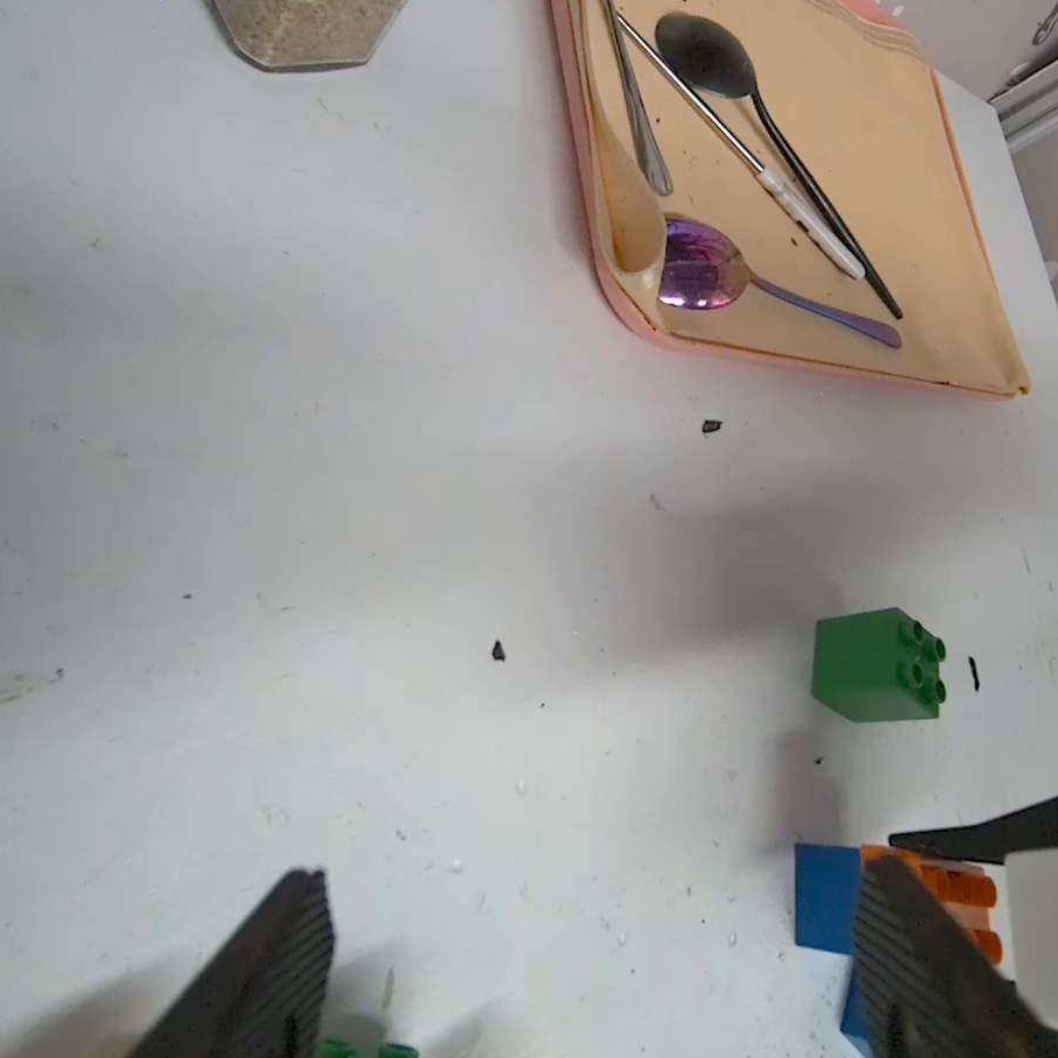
Operator: Does the green brick at pixel (881, 656) measure wider than 7cm?
a. Yes b. No
Robot: b
Operator: Should the green brick at pixel (881, 656) be moved right or left so that it lands in the horizontal middle of the photo?
a. left b. right
Robot: a
